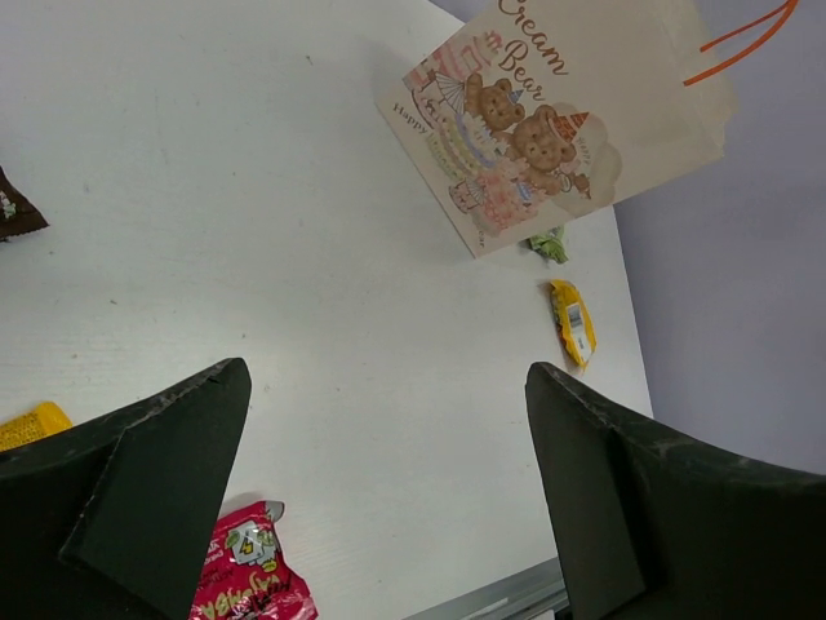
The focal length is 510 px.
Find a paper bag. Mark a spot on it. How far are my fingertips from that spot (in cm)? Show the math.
Where the fingertips would meet: at (384, 372), depth ≈ 14.9 cm
Paper bag: at (555, 110), depth ≈ 45.2 cm
Forward = object depth - fingertip depth = 45.2 - 14.9 = 30.3 cm
Right of the fingertips ≈ 14.2 cm
Down from the fingertips ≈ -20.0 cm
Total distance = √(forward² + right² + down²) = √(30.3² + 14.2² + (-20.0)²) = 39.0 cm
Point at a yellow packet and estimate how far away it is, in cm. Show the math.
Position in the image: (572, 315)
Opposite edges: (563, 280), (586, 366)
Span in the image = √((586 - 563)² + (366 - 280)²) = 89 px
Actual span ≈ 11.8 cm
Depth = focal length · actual span / span in the image = 510 · 11.8 / 89 = 67.6 cm
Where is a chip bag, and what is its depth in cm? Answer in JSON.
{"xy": [248, 581], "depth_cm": 35.3}
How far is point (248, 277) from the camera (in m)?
0.413
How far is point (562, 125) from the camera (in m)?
0.457
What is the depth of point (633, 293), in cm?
89.6
